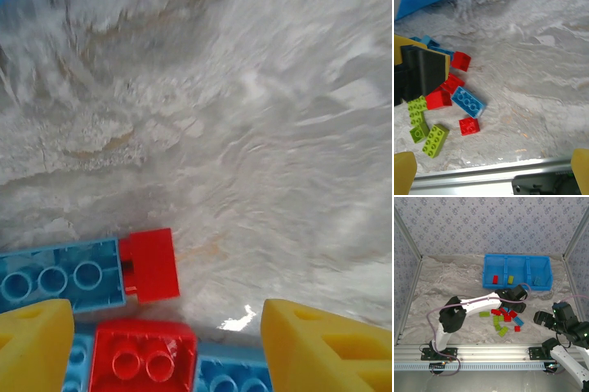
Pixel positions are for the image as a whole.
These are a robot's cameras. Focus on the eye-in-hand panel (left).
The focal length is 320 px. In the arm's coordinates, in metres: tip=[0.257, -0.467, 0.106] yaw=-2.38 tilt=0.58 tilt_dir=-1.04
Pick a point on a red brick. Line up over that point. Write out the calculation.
Red brick: pixel (142, 355)
Where the gripper would land: (149, 288)
Offset right in the picture ~ -0.002 m
Offset up in the picture ~ -0.033 m
Picture right, in the arm's axes = (cos(yaw), sin(yaw)) = (cos(-2.38), sin(-2.38)) = (-0.724, -0.690)
Picture up, in the arm's axes = (-sin(yaw), cos(yaw)) = (0.690, -0.724)
Move = offset right * picture right + offset up * picture up = -0.002 * (-0.724, -0.690) + (-0.033) * (0.690, -0.724) = (-0.021, 0.025) m
Target = tip + move = (0.257, -0.467) + (-0.021, 0.025) = (0.236, -0.442) m
Length of the move = sqrt((-0.021)**2 + 0.025**2) = 0.033 m
Lined up already (within 0.02 m)? 0.033 >= 0.02, so no
